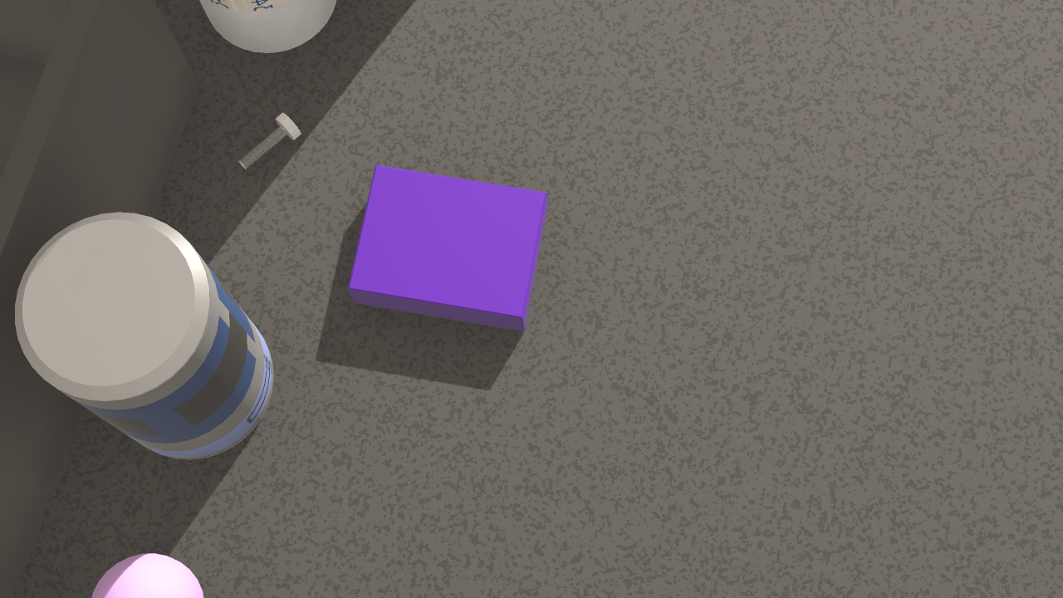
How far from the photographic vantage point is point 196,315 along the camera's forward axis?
0.496 meters

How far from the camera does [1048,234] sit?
623 mm

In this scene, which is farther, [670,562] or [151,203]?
[151,203]

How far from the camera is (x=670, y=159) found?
0.636 m

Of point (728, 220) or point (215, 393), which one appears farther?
point (728, 220)

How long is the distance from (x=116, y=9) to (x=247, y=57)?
112 millimetres

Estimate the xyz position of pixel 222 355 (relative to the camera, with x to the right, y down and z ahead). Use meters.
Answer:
(-0.109, 0.020, 0.525)

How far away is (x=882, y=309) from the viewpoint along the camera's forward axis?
616 millimetres

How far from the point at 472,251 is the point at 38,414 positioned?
0.180 m

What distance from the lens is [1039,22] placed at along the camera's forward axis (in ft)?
2.133

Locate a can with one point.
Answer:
(144, 335)

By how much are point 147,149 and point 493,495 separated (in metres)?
0.200

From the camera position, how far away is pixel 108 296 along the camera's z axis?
49.7 cm

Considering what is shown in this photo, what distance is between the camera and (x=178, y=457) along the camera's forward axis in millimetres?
596

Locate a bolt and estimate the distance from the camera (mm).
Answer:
(272, 139), 635 mm

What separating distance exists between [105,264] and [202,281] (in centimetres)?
3.3

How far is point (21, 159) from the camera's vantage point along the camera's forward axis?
514mm

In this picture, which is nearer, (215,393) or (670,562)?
(215,393)

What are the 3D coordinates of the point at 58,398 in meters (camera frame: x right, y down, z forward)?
(-0.186, 0.039, 0.586)
